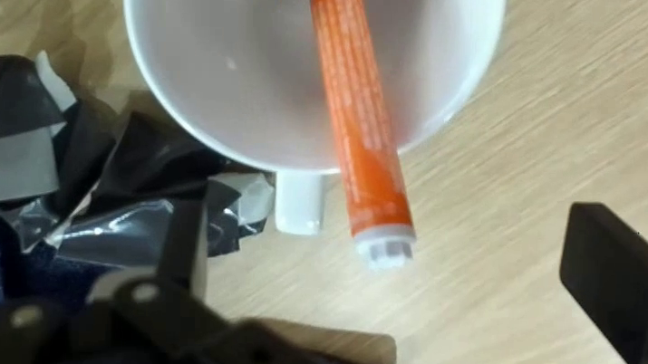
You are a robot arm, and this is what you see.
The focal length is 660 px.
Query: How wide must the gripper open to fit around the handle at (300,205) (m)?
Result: roughly 0.014 m
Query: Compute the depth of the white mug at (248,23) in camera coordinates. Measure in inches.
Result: roughly 8.1 in
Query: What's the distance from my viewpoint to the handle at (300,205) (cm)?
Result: roughly 19.2 cm
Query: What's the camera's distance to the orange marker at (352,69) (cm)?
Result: roughly 16.4 cm
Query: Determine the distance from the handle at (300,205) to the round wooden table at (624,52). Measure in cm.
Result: roughly 15.5 cm
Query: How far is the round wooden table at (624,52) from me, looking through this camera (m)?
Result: roughly 0.257 m
